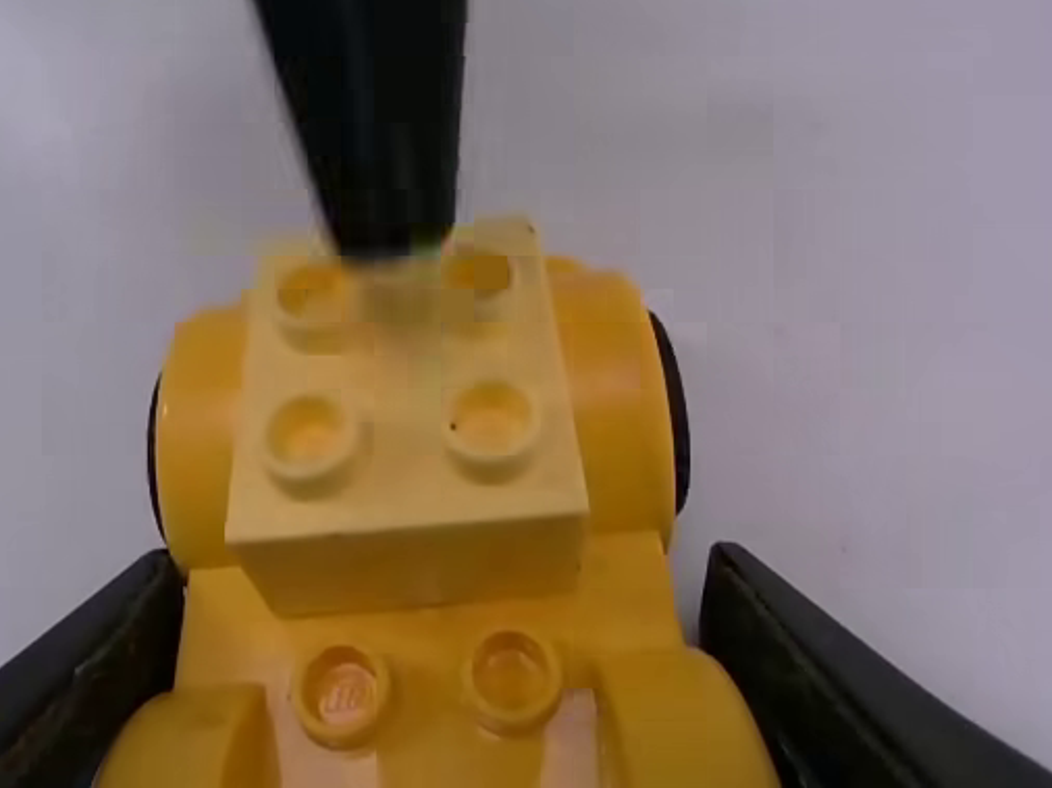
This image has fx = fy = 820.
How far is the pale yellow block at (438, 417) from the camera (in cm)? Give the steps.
Physical size ≈ 3.1 cm
Endpoints: (235, 447), (568, 398)
Apparent size = √((568 - 235)² + (447 - 398)²) = 337 px
Distance from the camera = focal length · physical size / apparent size = 820 · 3.1 / 337 = 7.5 cm
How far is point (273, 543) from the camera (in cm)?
7.2
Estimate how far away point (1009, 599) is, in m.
0.099
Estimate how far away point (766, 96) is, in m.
0.161
